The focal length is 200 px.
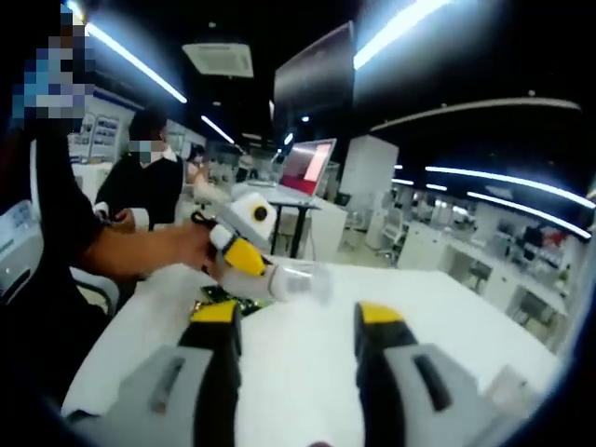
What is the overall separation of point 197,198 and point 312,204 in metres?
2.04

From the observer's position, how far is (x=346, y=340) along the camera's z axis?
31.2 cm

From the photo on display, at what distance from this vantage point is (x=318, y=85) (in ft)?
2.01

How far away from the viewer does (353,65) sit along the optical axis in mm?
460

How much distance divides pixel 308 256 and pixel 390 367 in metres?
2.22

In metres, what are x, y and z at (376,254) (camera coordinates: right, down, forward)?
(1.483, 0.644, 3.403)

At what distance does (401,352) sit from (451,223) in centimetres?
575.2

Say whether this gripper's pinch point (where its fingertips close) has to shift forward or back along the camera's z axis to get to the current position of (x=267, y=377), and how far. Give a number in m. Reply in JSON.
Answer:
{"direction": "forward", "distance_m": 0.077}

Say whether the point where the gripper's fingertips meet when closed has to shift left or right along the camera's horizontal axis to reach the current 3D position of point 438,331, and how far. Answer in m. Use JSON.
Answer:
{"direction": "right", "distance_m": 0.344}

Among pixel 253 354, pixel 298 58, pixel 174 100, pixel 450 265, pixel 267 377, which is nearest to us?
pixel 267 377

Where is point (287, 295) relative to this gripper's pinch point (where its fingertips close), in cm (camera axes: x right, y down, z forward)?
(-1.9, 0.2, 1.2)

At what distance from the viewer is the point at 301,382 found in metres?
0.21

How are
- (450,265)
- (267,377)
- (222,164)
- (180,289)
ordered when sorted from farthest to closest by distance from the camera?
(222,164) > (450,265) > (180,289) > (267,377)

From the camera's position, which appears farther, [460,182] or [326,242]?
[460,182]

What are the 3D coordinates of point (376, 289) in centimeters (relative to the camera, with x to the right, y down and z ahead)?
(24.4, 21.2, 54.0)

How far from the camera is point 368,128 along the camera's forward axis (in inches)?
170.75

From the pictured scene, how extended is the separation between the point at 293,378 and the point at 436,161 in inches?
230.25

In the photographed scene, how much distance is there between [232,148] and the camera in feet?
18.04

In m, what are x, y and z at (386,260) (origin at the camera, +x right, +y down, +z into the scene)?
(1.615, 0.722, 3.212)

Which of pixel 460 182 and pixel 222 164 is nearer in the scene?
pixel 460 182

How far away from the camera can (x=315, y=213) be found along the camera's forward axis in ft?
6.88

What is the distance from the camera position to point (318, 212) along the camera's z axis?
2.10 metres

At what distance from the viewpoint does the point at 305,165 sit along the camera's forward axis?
787mm

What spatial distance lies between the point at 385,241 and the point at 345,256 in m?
1.01

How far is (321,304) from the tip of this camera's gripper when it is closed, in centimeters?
32.9

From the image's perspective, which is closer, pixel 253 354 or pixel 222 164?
pixel 253 354

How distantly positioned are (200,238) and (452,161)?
568.4cm
